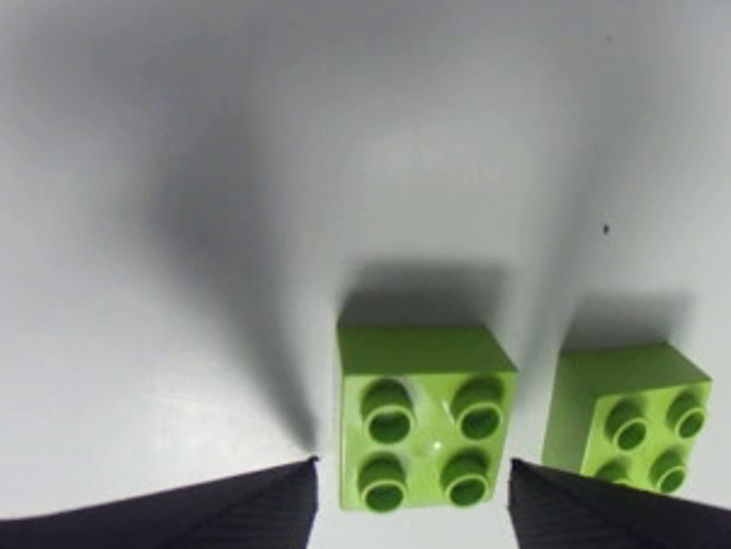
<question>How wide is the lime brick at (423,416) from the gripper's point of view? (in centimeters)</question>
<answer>My estimate is 2.9 centimeters.</answer>
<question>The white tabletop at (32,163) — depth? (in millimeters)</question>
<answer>Maybe 80 millimeters.</answer>
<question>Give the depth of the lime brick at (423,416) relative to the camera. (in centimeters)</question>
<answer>I'd say 9.5 centimeters.</answer>
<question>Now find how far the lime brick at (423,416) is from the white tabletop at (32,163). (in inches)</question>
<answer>Around 3.4 inches.</answer>
